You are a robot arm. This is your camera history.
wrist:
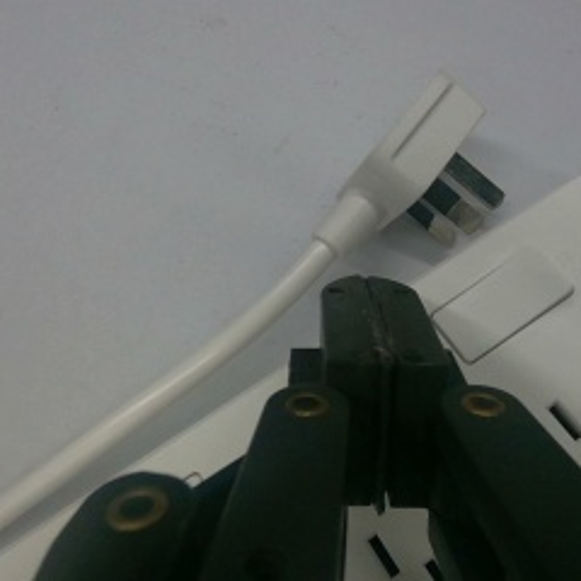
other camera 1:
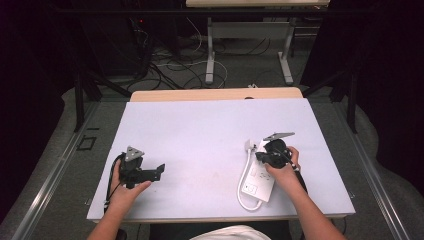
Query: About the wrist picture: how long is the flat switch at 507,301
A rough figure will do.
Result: 3 centimetres
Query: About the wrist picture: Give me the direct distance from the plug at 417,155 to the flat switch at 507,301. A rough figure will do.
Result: 4 centimetres
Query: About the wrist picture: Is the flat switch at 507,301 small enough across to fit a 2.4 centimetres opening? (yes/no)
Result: yes
